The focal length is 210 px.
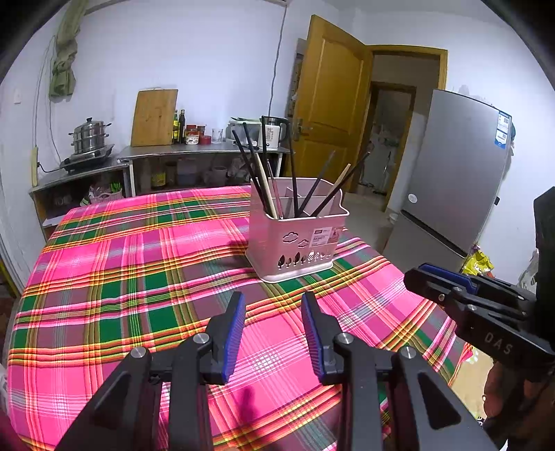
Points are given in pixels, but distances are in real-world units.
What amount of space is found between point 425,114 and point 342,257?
2907 mm

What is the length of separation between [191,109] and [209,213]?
1331mm

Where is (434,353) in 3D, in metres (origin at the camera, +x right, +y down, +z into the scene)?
(0.250, 0.174, 0.231)

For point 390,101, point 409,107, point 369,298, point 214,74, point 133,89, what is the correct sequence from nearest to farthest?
point 369,298 < point 133,89 < point 214,74 < point 409,107 < point 390,101

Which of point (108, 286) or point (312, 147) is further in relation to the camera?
point (312, 147)

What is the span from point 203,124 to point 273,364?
1.70 m

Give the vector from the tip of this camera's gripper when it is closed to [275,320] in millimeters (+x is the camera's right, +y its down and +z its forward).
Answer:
(1, 68, 139)

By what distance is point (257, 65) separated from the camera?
1310 millimetres

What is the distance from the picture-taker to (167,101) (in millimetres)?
1127

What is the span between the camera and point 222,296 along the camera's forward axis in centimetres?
29.1

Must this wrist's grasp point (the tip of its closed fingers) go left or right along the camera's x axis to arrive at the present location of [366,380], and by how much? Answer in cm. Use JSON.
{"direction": "right", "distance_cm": 2.9}

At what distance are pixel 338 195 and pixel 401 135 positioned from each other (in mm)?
3792

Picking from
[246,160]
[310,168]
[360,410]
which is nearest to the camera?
[360,410]

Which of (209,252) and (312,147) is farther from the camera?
(312,147)

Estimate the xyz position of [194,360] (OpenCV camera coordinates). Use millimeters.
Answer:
(-29, 43, 65)

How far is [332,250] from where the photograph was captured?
368 millimetres

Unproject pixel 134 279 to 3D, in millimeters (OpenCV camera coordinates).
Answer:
(-223, 57, 282)

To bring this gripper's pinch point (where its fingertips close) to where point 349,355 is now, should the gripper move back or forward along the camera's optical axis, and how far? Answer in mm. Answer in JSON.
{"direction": "back", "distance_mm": 65}

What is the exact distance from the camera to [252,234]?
0.35 m

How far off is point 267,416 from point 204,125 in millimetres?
1753

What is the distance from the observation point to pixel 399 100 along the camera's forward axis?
96.10 inches

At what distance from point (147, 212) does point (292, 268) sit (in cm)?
39.2

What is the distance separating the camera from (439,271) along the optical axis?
5.53 inches

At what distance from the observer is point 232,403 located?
0.551 feet

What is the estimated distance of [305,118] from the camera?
143.4 cm

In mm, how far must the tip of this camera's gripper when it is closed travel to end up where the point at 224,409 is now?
145

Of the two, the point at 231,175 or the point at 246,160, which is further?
the point at 231,175
